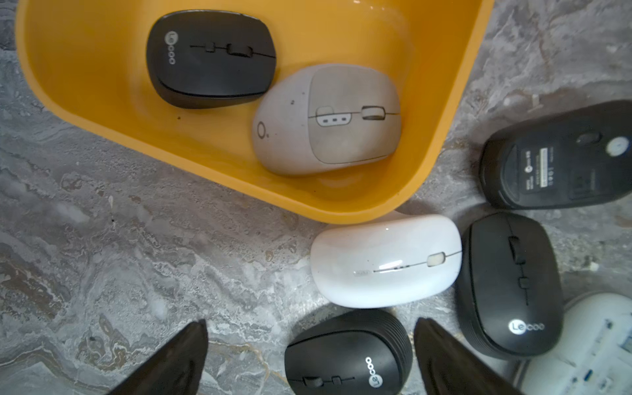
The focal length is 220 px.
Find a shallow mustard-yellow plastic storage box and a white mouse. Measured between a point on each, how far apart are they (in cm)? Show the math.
Shallow mustard-yellow plastic storage box: pixel (82, 40), depth ~ 14.6 cm
White mouse: pixel (391, 262), depth ~ 15.3 cm
Difference in the image plane ~ 24.9 cm
Depth difference = 15.3 - 14.6 = 0.7 cm
Total distance = sqrt(difference in the image plane**2 + depth difference**2) = sqrt(24.9**2 + 0.7**2) = 24.9 cm
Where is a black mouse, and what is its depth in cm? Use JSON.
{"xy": [510, 302], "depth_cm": 14.7}
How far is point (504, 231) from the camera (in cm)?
15.3
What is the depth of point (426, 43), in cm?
14.6
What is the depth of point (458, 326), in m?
0.176
